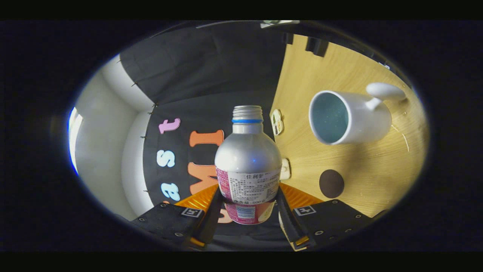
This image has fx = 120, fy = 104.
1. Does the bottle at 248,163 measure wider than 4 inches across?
No
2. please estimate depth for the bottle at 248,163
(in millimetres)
92 millimetres
